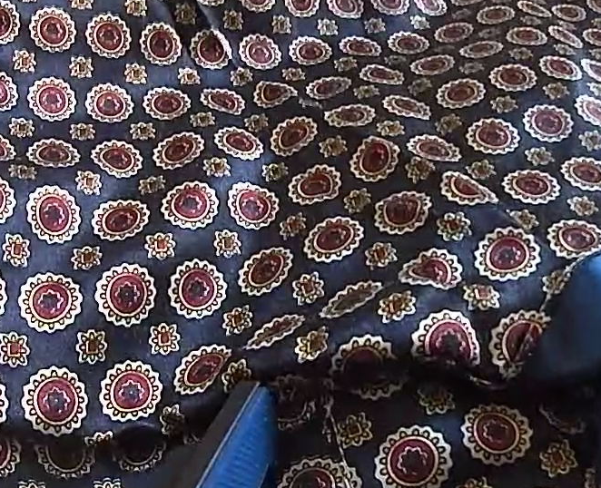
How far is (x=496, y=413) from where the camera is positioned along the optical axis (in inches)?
4.42

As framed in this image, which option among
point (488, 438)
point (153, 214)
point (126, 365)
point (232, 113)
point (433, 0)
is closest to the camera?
point (488, 438)

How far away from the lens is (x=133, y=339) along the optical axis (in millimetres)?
137

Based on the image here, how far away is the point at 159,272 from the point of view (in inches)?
5.73

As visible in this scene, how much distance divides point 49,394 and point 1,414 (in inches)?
0.58

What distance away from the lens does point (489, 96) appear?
0.558 ft

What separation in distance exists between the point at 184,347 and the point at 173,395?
0.041 feet

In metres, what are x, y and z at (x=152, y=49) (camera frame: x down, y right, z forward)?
(-0.068, -0.055, 0.188)

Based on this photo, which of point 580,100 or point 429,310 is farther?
point 580,100

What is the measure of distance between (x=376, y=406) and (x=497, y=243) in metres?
0.050

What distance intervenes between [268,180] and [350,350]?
0.065 meters

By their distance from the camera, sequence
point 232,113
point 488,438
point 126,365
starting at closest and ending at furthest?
point 488,438 < point 126,365 < point 232,113

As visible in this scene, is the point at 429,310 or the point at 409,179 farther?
the point at 409,179

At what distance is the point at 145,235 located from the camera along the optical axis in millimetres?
150

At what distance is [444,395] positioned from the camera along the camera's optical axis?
0.116 meters

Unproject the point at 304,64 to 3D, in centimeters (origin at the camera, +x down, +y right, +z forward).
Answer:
(-6.6, 0.0, 20.0)

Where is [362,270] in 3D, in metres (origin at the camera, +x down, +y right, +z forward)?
(0.007, 0.015, 0.136)

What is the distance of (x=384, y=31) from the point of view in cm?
20.8

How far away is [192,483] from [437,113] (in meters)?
0.132

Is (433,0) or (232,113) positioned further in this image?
(433,0)

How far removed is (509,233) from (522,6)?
4.98 inches

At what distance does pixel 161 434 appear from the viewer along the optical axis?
12.6cm

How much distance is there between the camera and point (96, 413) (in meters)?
0.126
